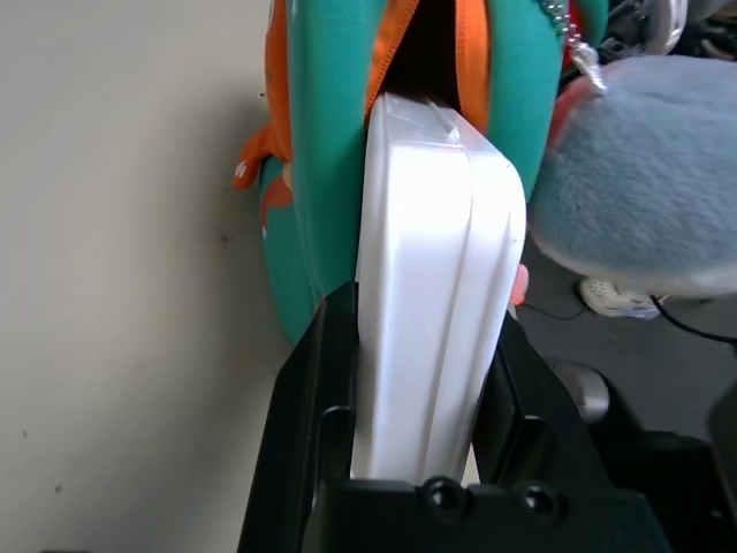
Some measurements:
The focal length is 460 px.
Input: Okay, how far behind pixel x=357, y=530 does the case seen at x=427, y=265 sit in mm? Roughly is fine.
Output: 27mm
Input: is the camera less than 40mm away from pixel x=445, y=383
Reply YES or NO.
Output: NO
Input: Let me know the depth of pixel x=514, y=32. Measure in mm. Roughly is fine.
Output: 119mm
Input: Which is further into the scene, pixel x=249, y=226 or the teal backpack seen at x=327, y=127?
Output: Pixel x=249, y=226
